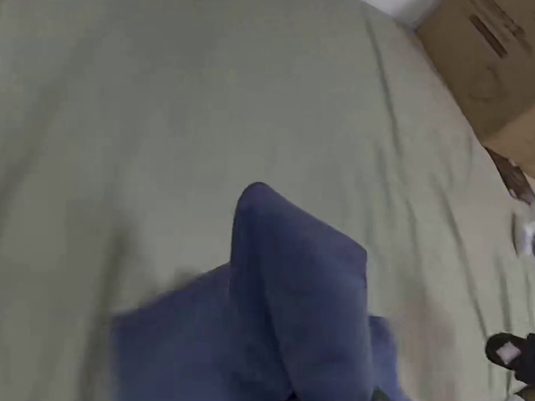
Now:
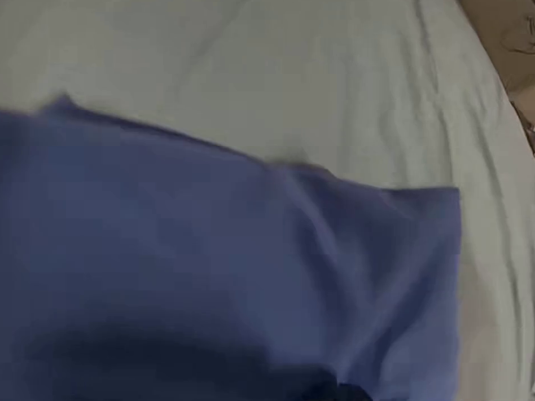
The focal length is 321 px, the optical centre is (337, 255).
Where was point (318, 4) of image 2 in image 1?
[312, 166]
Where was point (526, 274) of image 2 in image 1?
[492, 307]
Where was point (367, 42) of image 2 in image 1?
[348, 183]
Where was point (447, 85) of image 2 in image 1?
[413, 181]
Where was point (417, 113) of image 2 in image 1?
[387, 224]
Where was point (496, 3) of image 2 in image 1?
[461, 54]
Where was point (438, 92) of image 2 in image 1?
[404, 193]
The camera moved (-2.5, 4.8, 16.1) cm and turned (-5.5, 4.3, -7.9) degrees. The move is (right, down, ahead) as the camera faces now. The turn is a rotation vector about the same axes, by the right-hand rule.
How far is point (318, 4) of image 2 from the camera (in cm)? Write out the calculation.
Match in image 1: (312, 166)
Lens distortion: too large to triangulate
Depth ≈ 19.9 cm
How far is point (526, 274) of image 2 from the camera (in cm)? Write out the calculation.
Match in image 1: (492, 307)
Lens distortion: too large to triangulate
Depth ≈ 35.5 cm
